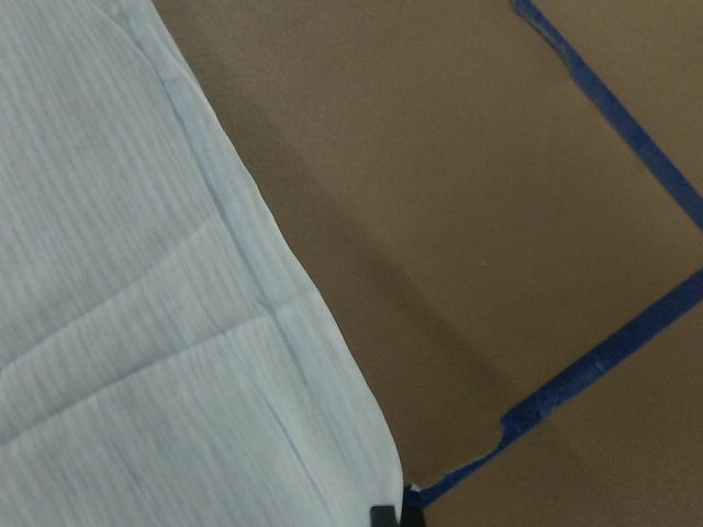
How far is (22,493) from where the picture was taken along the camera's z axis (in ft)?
0.615

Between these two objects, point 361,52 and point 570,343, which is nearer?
point 570,343

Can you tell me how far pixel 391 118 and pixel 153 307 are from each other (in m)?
0.128

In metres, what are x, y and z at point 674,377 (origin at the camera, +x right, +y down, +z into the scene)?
(0.125, 0.045, 0.197)

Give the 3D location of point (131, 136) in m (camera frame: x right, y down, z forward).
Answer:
(-0.096, -0.054, 0.219)

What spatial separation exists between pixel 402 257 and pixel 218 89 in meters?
0.111

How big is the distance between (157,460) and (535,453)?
14.2cm

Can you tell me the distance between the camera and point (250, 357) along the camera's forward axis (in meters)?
0.197

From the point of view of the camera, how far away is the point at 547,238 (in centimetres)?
20.9

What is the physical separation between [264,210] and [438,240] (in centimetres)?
7.3

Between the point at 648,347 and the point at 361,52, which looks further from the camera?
the point at 361,52

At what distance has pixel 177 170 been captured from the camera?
215mm

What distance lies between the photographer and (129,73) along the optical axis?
0.224m

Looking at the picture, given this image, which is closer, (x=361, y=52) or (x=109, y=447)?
(x=109, y=447)

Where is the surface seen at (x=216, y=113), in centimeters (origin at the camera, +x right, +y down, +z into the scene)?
(-6.0, -6.5, 22.4)

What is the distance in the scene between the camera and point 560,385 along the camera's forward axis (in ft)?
0.646

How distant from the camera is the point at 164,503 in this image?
18.7 cm

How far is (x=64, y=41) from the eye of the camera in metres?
0.225

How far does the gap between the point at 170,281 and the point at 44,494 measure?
90 mm

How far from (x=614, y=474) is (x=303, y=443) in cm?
11.7

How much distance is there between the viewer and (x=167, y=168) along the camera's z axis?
8.47 inches
